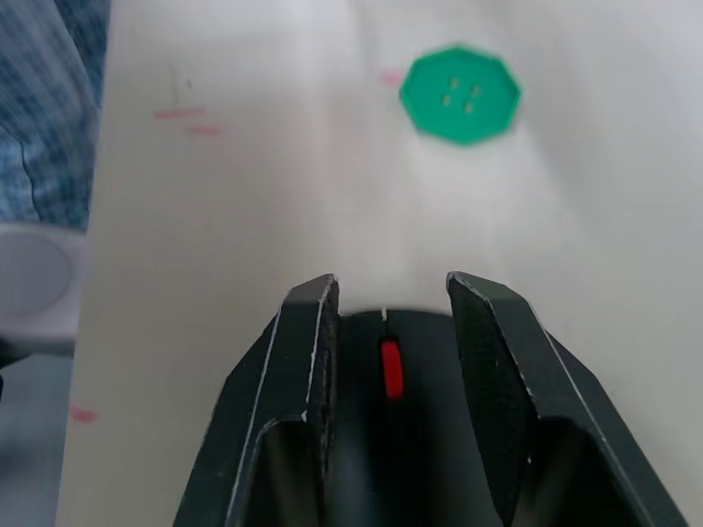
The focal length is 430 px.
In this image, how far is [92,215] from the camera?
16.0 centimetres

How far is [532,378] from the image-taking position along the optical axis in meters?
0.061

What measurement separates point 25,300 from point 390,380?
0.301 m

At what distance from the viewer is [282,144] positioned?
0.176 meters

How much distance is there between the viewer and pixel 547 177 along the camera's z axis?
16.9 centimetres

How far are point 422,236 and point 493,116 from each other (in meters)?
0.062

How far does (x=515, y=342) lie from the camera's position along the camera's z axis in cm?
6.6

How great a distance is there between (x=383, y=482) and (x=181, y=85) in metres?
0.176

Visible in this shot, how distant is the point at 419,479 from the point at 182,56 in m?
0.195

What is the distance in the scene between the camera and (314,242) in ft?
0.520

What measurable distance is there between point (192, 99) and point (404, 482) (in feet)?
0.555

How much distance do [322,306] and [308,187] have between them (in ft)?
0.328

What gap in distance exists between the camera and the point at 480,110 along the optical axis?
17.8 centimetres

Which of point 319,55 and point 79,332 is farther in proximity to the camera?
point 319,55

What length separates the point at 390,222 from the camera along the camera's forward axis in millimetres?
163

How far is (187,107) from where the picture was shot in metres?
0.184

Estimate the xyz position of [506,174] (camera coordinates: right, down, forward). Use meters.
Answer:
(0.061, -0.033, 0.170)

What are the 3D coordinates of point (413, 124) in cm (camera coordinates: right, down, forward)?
(2.5, -5.5, 17.9)

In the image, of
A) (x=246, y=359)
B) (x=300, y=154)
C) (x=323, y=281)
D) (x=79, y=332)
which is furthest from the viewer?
(x=300, y=154)

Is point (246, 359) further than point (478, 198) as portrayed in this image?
No

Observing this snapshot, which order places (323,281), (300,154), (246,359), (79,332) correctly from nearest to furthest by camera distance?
(246,359), (323,281), (79,332), (300,154)

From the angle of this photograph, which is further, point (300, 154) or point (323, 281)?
point (300, 154)

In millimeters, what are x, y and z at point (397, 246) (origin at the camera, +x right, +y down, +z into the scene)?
(16, -4, 159)
